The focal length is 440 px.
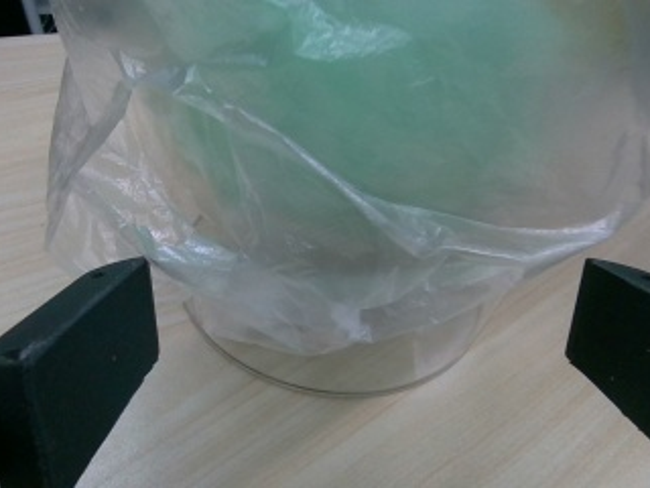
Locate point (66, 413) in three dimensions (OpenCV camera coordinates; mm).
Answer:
(-37, 25, 63)

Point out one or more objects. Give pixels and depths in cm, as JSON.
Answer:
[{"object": "container", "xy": [340, 360], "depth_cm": 16.9}]

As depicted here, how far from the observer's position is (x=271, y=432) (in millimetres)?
146

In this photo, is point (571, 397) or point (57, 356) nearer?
point (57, 356)

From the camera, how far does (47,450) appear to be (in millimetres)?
59

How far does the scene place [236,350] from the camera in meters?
0.17

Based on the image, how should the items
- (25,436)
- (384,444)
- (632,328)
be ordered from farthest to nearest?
(384,444), (632,328), (25,436)

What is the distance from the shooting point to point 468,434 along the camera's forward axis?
153mm

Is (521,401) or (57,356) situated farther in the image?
(521,401)

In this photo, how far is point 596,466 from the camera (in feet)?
0.49

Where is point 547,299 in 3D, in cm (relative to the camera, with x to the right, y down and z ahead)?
(10.4, 2.6, 20.6)

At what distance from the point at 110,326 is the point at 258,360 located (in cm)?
9.5

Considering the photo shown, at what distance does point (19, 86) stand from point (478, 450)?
0.35m

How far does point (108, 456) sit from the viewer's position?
0.14 m

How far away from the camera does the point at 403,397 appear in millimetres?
161

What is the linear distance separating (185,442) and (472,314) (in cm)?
12.7

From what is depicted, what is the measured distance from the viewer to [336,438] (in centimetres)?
14.7
